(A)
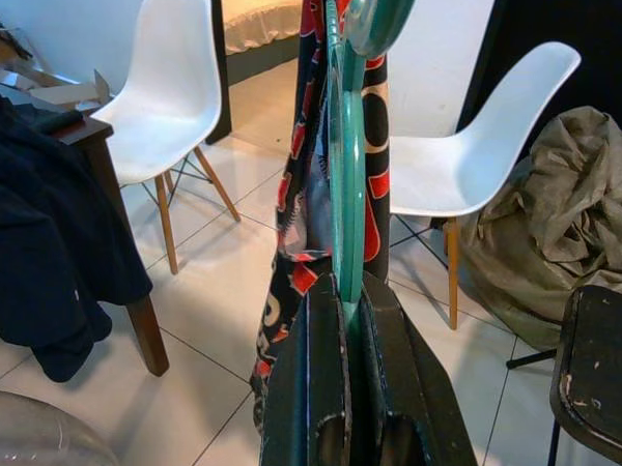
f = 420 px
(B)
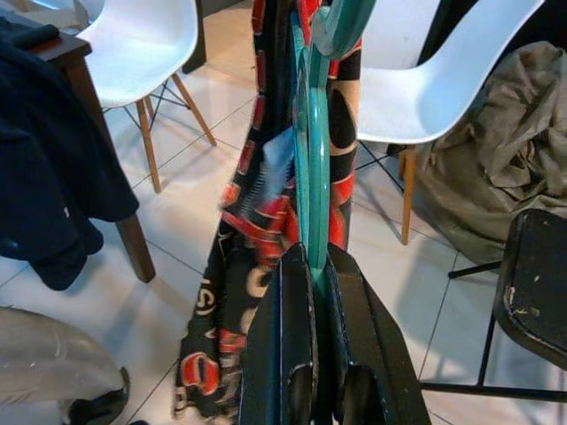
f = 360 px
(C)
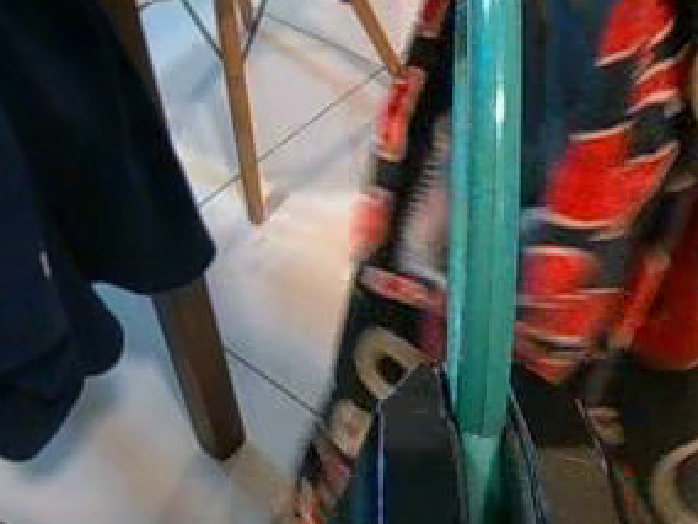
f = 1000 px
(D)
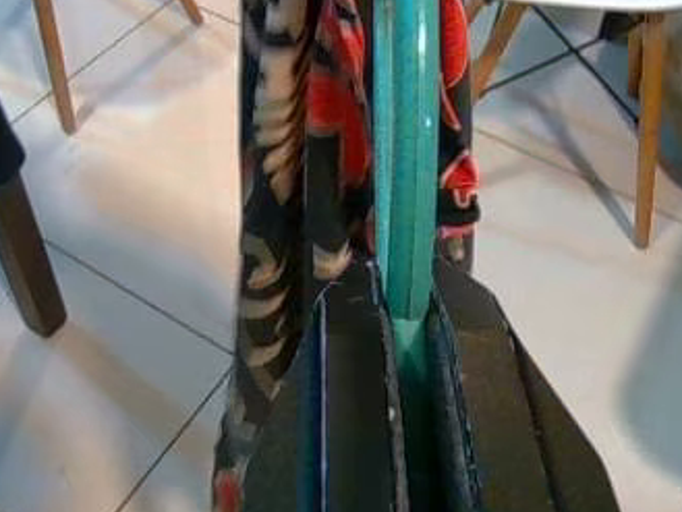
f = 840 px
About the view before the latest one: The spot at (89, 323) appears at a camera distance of 70.4 cm.
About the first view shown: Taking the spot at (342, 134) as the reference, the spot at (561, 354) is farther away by 67.8 cm.
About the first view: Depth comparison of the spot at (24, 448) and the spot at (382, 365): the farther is the spot at (24, 448).
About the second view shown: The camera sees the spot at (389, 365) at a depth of 6.6 cm.
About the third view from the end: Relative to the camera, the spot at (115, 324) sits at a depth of 91.5 cm.
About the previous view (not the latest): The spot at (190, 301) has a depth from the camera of 90.3 cm.
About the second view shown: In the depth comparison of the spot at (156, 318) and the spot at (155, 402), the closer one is the spot at (155, 402).
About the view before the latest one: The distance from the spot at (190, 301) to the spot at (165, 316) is 3.1 cm.
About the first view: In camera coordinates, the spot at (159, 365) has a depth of 101.6 cm.
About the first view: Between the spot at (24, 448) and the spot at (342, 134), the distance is 48.9 cm.
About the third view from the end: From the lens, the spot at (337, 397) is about 6.7 cm away.
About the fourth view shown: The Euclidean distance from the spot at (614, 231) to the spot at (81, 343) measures 72.5 cm.
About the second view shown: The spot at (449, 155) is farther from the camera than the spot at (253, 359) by 102.8 cm.
